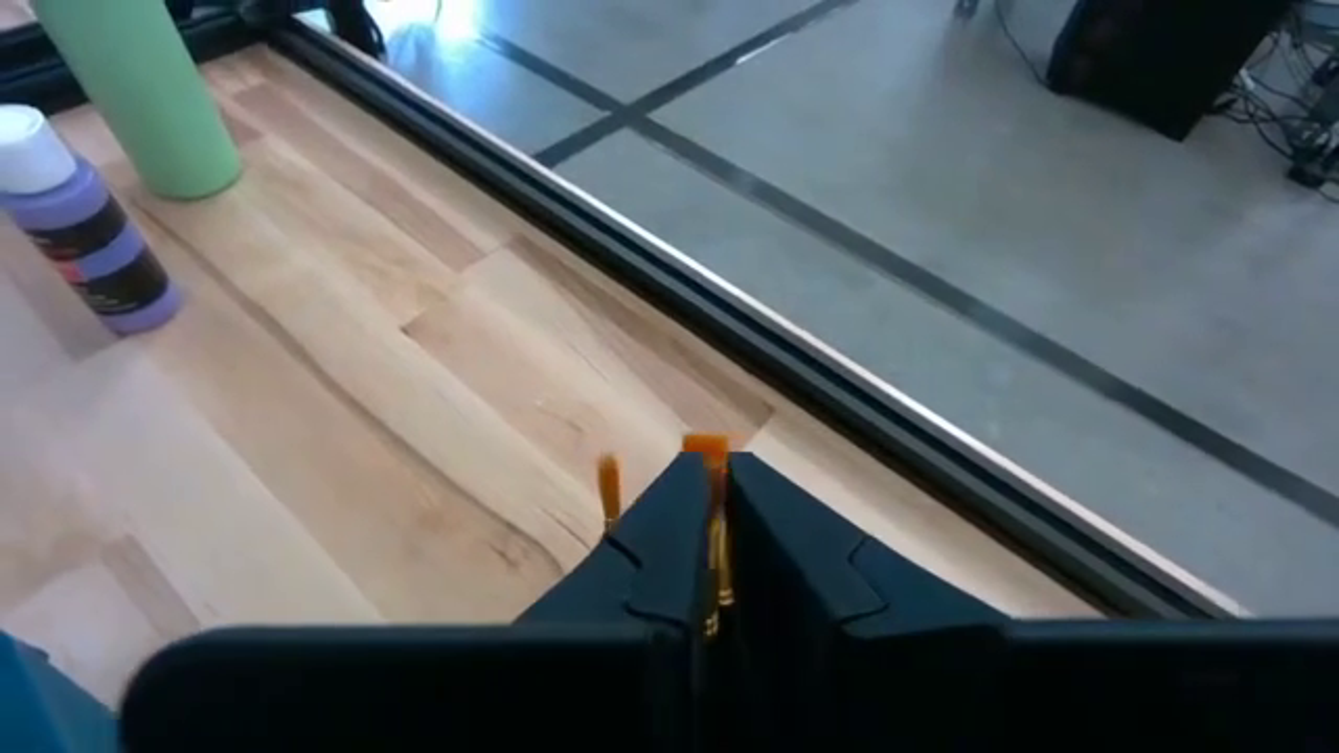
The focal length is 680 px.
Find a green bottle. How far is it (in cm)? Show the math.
Position in the image: (114, 34)
Edge pixels: (101, 112), (188, 55)
Size in pixels = sqrt((188 - 101)**2 + (112 - 55)**2) = 104 px
Real size ~ 5.1 cm
Distance = focal length * real size / size in pixels = 680 * 5.1 / 104 = 33.3 cm
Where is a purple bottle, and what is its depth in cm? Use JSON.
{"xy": [57, 199], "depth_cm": 26.1}
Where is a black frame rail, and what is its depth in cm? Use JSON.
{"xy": [988, 494], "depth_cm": 27.9}
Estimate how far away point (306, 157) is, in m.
0.40
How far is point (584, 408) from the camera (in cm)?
30.8
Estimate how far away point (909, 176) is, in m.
1.87
